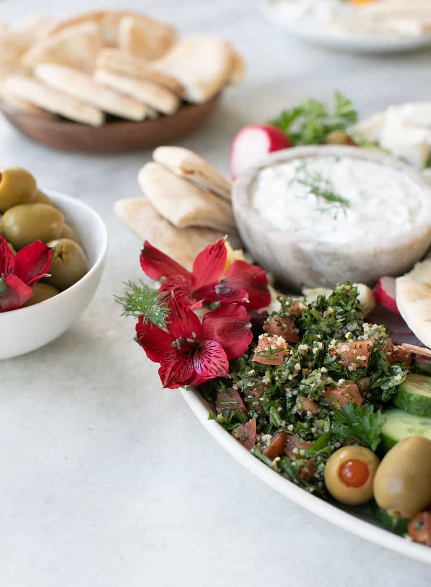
Input: 50 millimetres wide hole, the olive in bowl seen at x=67, y=263 pass or not
(yes/no)
Output: yes
Input: 10 millimetres wide hole, the green olive seen at x=351, y=474 pass or not
(yes/no)
Output: no
Input: So how far away from us is the dill sprig seen at x=321, y=190 in this picture (millimeters)? No need to be exact. Don't use digits.
Output: four hundred eighty-six millimetres
